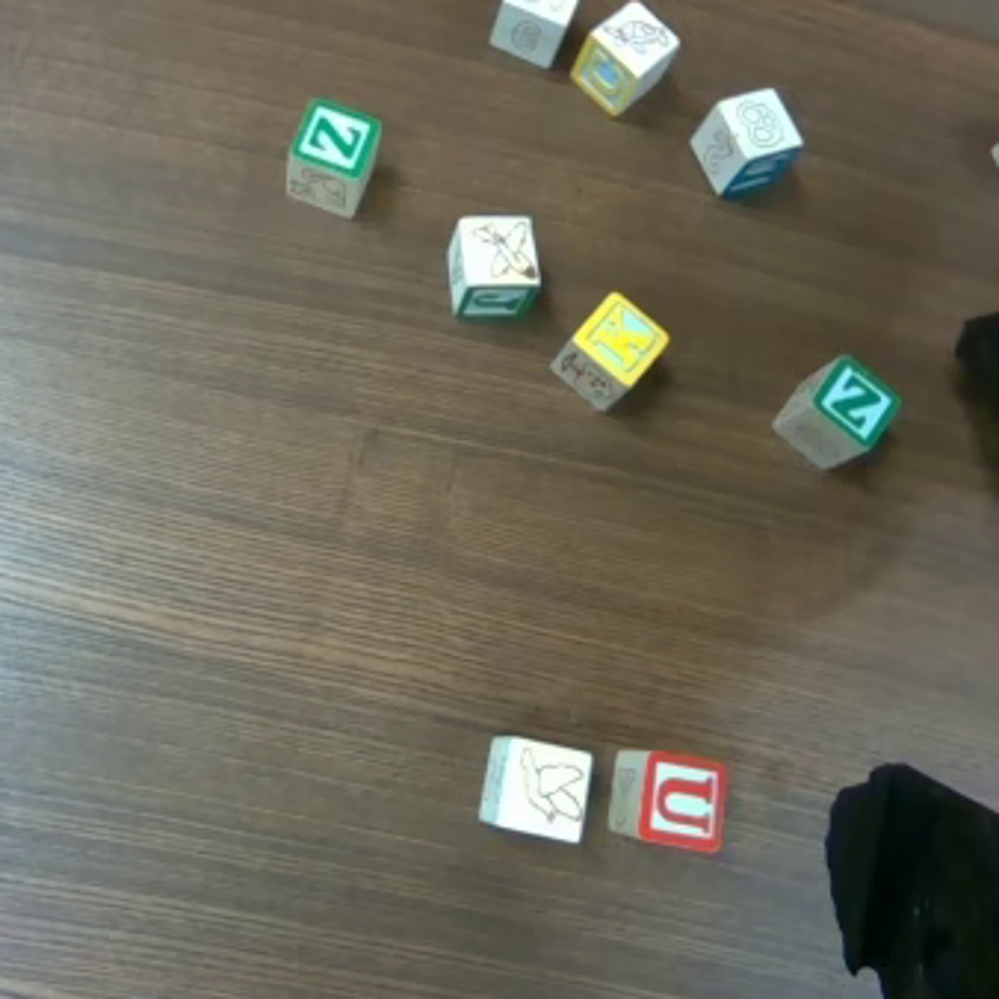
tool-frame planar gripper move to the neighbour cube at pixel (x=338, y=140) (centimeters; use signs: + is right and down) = (-2, -3)
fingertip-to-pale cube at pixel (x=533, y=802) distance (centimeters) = 25
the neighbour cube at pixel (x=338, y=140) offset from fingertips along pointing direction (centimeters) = 33
